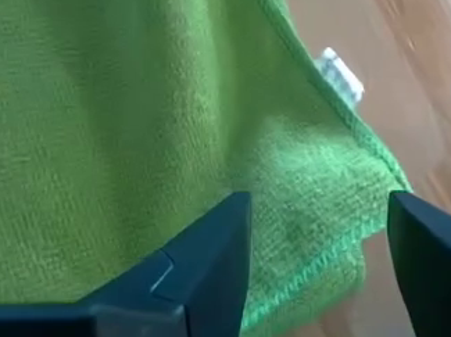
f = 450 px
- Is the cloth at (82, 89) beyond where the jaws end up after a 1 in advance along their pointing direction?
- yes
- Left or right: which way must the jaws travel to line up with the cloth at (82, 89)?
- left
